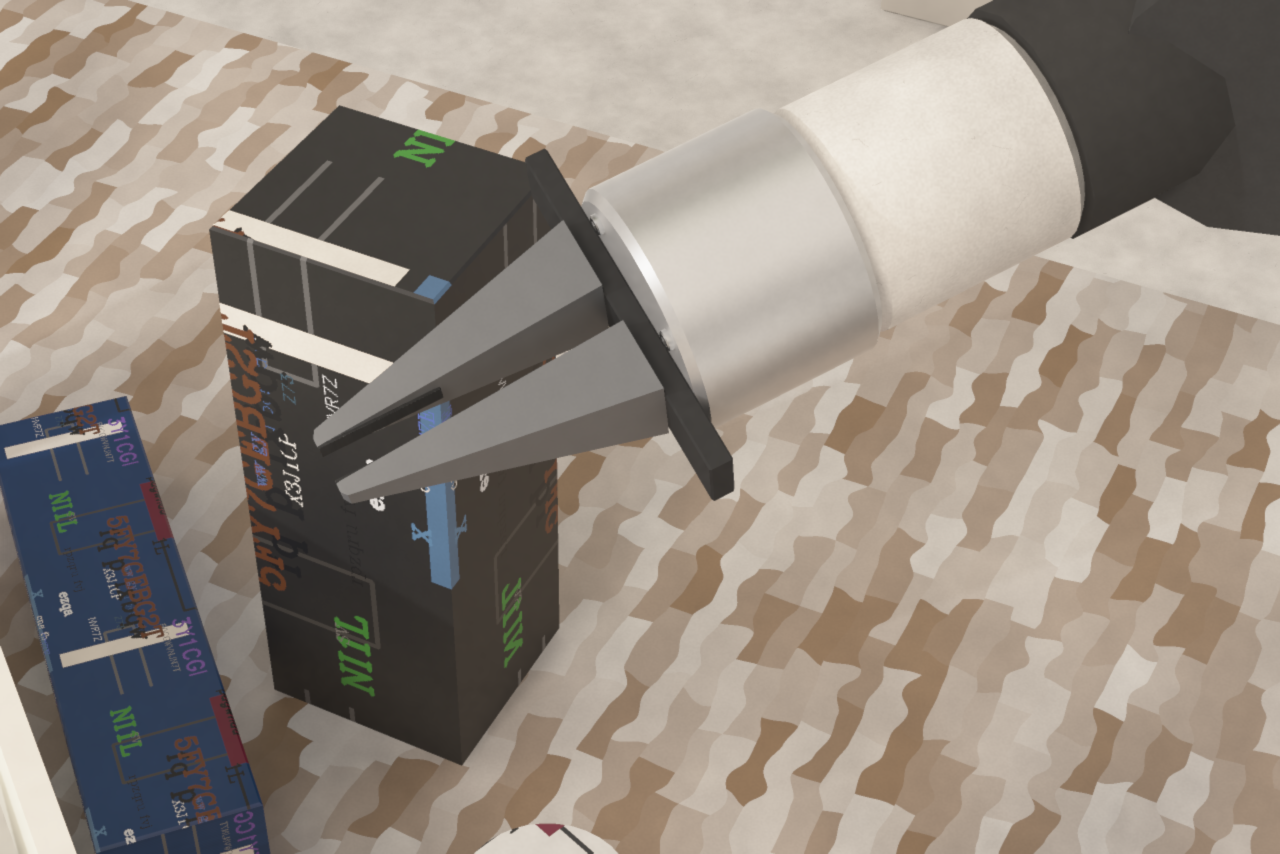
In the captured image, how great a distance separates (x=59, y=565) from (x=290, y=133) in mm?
291

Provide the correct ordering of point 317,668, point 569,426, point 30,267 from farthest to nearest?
1. point 30,267
2. point 317,668
3. point 569,426

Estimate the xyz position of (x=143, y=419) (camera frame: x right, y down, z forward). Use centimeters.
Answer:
(-17.7, -0.3, 81.1)

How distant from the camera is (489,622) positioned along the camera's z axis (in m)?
0.679

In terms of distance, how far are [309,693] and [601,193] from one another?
0.836ft

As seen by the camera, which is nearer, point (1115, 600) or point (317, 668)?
point (317, 668)

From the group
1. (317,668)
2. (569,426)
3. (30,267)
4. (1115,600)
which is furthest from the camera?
(30,267)

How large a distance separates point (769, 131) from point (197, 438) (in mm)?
351

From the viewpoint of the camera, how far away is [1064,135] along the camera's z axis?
51.6 centimetres

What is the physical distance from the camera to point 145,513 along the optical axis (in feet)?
2.365

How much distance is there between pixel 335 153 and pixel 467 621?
5.57 inches

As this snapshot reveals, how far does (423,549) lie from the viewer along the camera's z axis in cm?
63.7

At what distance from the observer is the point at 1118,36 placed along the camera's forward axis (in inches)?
20.44

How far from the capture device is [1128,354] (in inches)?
33.26

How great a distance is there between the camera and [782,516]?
2.555 ft

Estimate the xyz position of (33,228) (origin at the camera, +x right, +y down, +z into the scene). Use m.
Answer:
(-0.237, -0.078, 0.892)

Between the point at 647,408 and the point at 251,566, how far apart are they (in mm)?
281

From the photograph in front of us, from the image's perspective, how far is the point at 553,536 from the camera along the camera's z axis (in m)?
0.706

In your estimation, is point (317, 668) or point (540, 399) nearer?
point (540, 399)

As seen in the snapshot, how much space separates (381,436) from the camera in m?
0.615

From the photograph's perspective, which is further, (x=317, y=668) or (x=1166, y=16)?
(x=317, y=668)

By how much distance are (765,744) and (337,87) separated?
394mm

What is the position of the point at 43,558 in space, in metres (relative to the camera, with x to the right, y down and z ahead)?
(-0.185, 0.041, 0.706)
